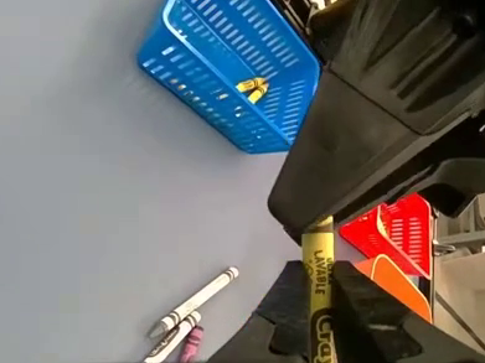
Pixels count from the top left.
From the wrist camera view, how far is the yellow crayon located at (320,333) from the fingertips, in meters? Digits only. 0.016
